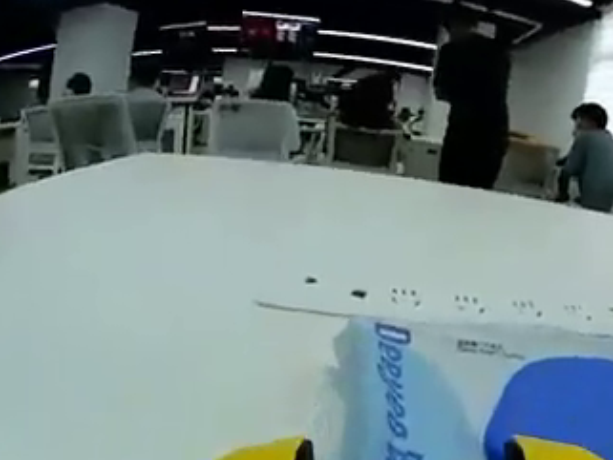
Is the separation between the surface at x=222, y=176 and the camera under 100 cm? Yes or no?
Yes.
